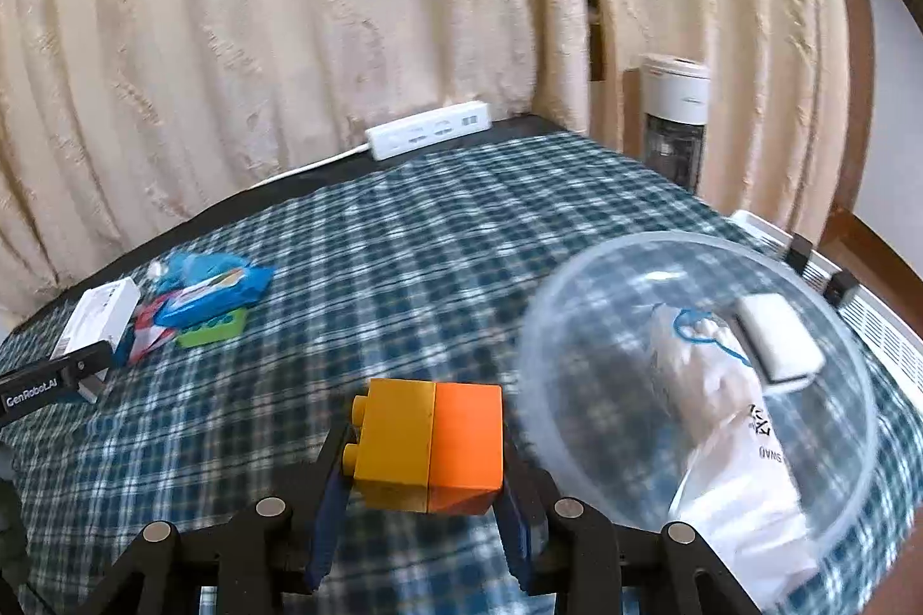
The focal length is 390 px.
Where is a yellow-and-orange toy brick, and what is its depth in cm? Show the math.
Position in the image: (428, 449)
Edges: (358, 442), (502, 451)
Span in the image = sqrt((502 - 358)^2 + (451 - 442)^2) = 144 px
Physical span ≈ 3.7 cm
Depth = focal length * physical span / span in the image = 390 * 3.7 / 144 = 10.0 cm
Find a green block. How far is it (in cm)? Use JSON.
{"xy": [227, 326], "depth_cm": 28.6}
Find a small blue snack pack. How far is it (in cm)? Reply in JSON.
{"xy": [213, 297], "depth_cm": 27.7}
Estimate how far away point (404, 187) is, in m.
0.426
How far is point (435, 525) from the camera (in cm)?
16.3
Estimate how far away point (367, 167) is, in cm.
50.0
